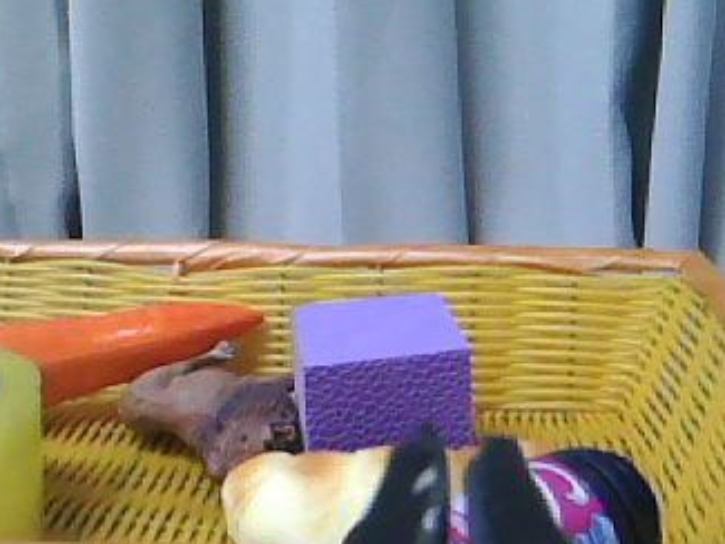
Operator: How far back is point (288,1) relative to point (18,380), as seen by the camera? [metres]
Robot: About 0.266 m
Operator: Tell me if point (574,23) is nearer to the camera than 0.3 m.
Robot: No
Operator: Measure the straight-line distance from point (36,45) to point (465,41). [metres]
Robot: About 0.251 m
